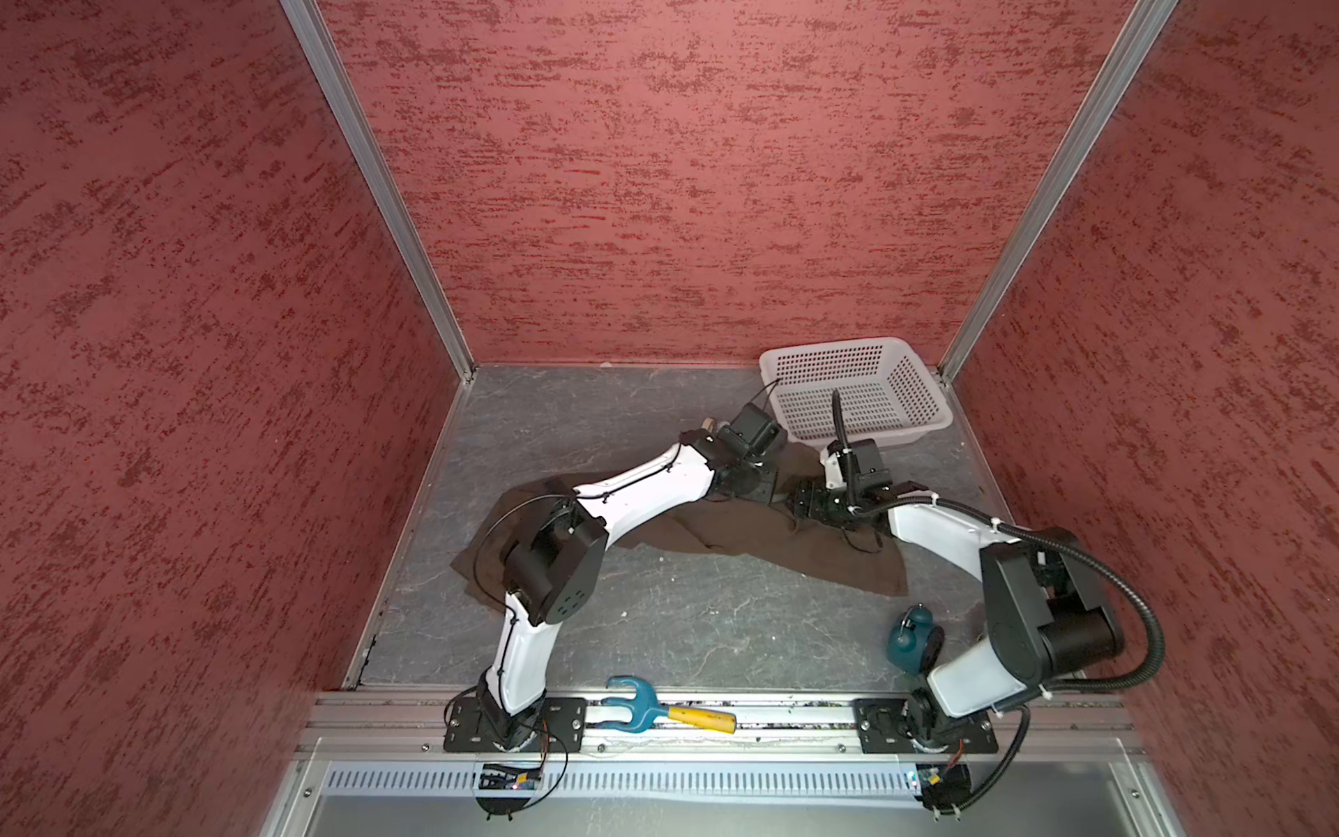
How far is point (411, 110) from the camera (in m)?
0.830
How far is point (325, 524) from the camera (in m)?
0.789
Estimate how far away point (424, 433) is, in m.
1.090
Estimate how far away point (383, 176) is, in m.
0.894
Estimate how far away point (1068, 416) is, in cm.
89.3
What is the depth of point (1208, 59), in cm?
65.8
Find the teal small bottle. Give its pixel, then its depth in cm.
(906, 643), 75.9 cm
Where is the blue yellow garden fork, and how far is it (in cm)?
(644, 700), 76.5 cm
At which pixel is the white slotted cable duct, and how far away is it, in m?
(736, 780), 0.715 m
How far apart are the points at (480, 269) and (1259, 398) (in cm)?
123.7
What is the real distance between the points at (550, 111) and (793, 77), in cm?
38.9
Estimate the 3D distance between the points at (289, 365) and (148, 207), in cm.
23.9
